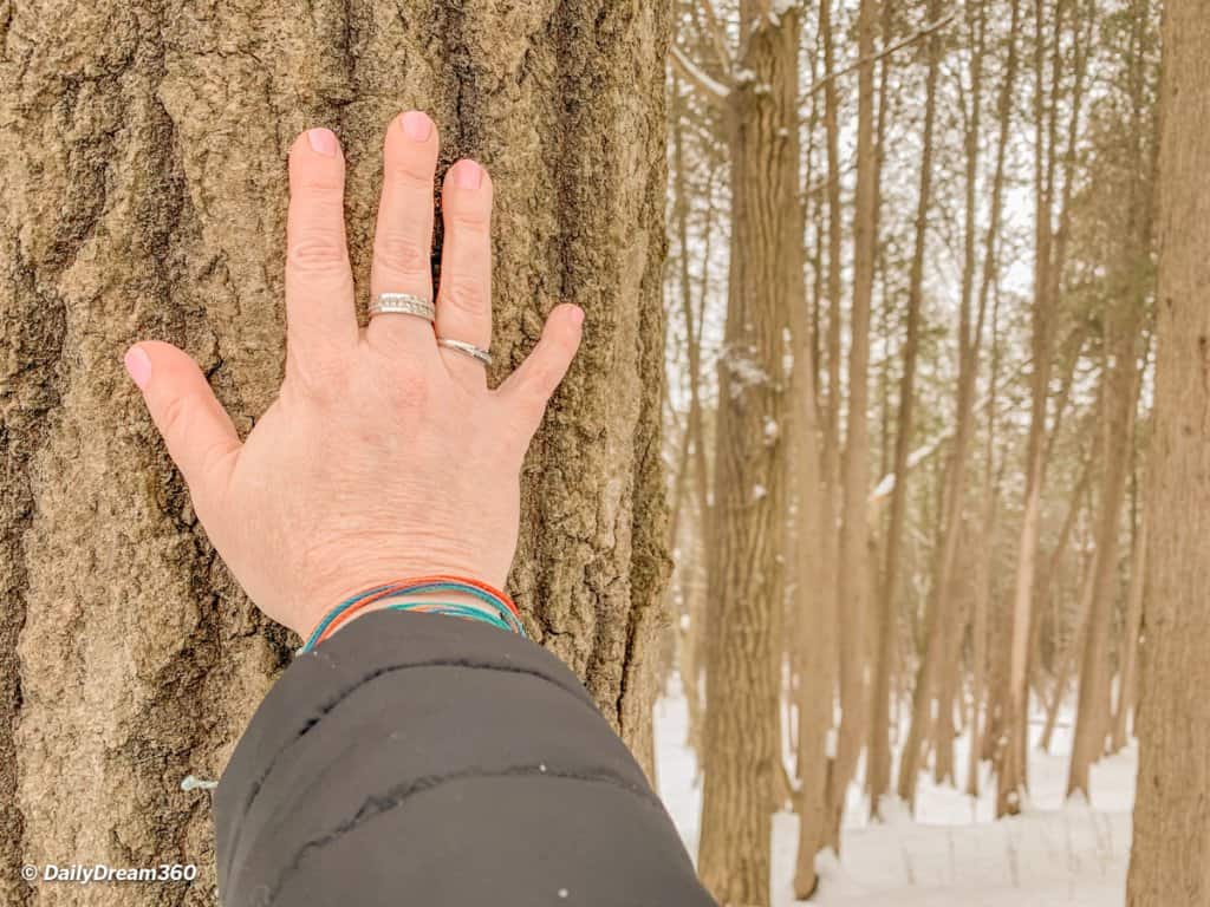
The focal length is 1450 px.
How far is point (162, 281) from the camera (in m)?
0.555
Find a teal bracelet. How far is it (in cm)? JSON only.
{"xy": [477, 591], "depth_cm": 49.3}
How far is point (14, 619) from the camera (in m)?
0.565
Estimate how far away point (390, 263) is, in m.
0.527
